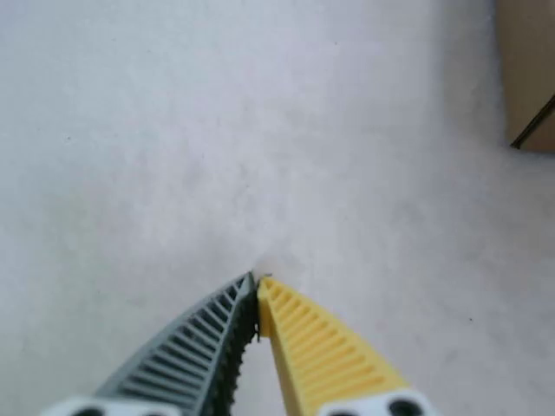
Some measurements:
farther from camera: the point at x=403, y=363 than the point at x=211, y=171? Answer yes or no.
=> no
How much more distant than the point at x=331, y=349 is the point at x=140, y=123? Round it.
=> 11 centimeters
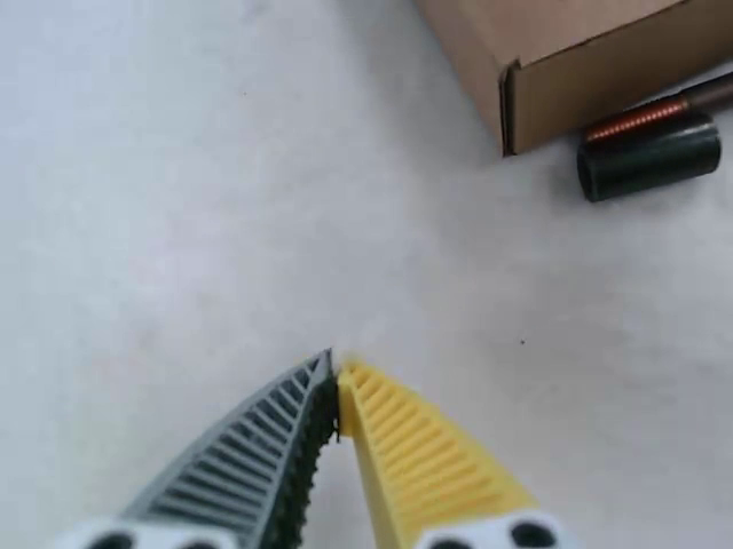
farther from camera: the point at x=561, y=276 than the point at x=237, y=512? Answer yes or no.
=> yes
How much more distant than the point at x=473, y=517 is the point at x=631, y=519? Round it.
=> 5 centimeters
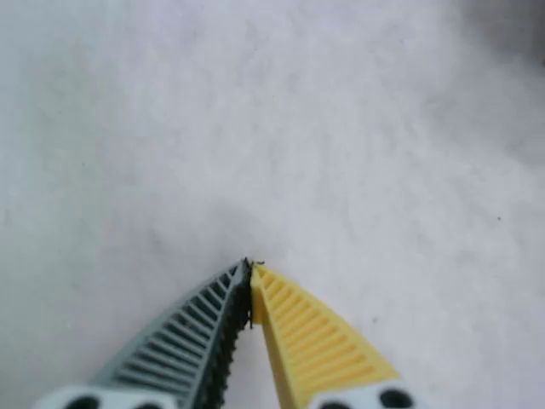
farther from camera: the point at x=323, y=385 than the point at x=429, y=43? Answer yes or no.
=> no
